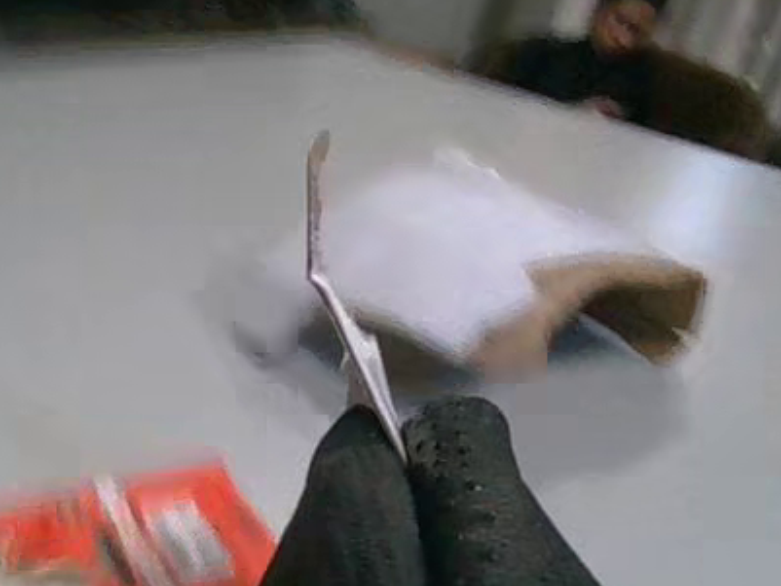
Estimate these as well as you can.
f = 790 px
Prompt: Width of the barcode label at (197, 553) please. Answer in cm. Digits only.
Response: 1.8

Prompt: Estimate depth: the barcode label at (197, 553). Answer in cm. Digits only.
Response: 24.9

